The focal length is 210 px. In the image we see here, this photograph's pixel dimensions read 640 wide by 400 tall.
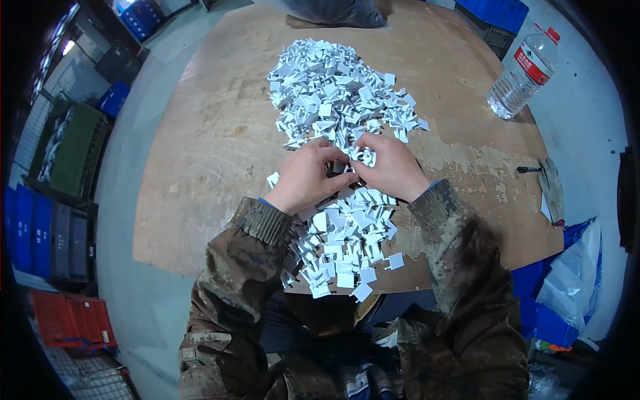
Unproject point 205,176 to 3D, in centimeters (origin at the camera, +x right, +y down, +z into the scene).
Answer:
(-25.3, -5.0, 39.8)

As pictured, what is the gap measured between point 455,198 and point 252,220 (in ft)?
1.00

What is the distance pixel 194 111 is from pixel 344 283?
0.57 metres

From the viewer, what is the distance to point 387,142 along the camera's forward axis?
11.04 inches

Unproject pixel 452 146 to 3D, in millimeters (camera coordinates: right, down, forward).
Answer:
(278, -113, 358)

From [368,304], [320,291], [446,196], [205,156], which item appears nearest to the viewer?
[446,196]

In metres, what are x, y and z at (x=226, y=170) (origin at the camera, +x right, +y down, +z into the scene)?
(-0.199, -0.060, 0.395)

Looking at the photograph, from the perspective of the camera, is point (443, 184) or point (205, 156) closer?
point (443, 184)

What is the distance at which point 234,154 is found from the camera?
0.40m

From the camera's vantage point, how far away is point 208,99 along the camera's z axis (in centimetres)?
46.7

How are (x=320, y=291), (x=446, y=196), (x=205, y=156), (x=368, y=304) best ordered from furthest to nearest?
(x=368, y=304) → (x=205, y=156) → (x=320, y=291) → (x=446, y=196)

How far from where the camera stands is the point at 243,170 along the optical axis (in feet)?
1.28

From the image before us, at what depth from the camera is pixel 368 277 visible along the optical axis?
1.025ft

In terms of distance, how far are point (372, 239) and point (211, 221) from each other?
31.1 centimetres

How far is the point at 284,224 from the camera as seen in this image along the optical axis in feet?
0.93

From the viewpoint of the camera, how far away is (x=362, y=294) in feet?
0.99

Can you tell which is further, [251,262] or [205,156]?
[205,156]

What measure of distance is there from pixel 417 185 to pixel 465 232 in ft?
0.33

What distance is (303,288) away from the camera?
323mm

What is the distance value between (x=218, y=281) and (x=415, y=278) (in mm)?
315

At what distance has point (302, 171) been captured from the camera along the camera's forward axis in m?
0.29

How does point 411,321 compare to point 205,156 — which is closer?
point 411,321

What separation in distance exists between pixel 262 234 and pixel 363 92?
317 millimetres
